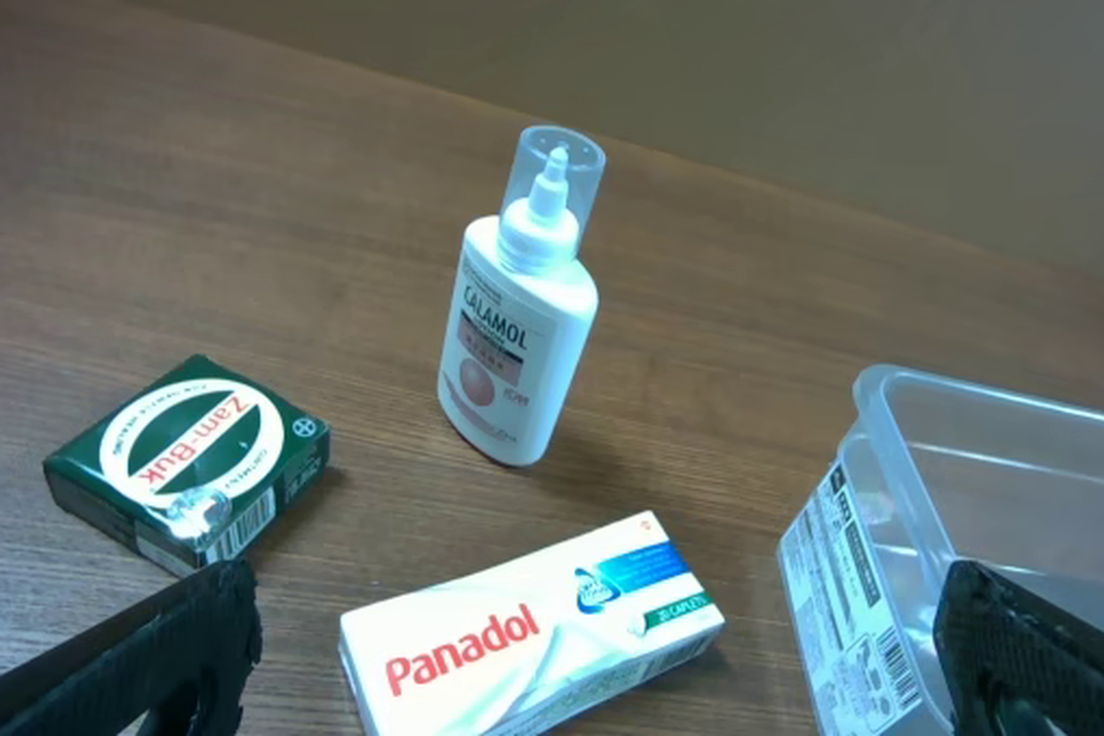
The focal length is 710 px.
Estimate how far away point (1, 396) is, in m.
0.260
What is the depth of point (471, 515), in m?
0.282
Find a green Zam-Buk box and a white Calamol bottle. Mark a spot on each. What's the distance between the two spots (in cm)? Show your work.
Green Zam-Buk box: pixel (183, 474), depth ≈ 23.0 cm
White Calamol bottle: pixel (525, 300), depth ≈ 25.0 cm
Difference across the image ≈ 12.5 cm
Depth difference = 25.0 - 23.0 = 2.0 cm
Straight-line distance = √(difference across the image² + depth difference²) = √(12.5² + 2.0²) = 12.7 cm
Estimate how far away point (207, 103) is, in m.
0.461
